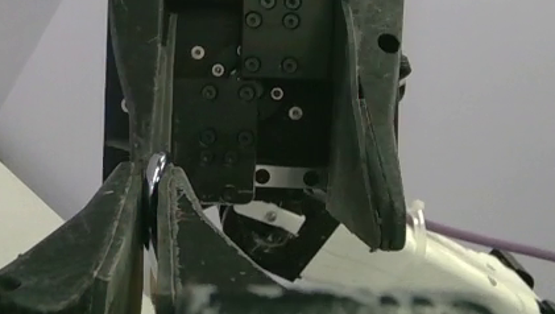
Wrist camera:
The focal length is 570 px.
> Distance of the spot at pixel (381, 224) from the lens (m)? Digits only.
0.156
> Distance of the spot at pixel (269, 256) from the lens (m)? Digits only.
0.322
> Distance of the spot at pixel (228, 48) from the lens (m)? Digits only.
0.225
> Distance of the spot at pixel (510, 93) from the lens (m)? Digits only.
0.842
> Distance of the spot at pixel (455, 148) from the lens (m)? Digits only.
0.868
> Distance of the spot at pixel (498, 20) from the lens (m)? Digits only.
0.823
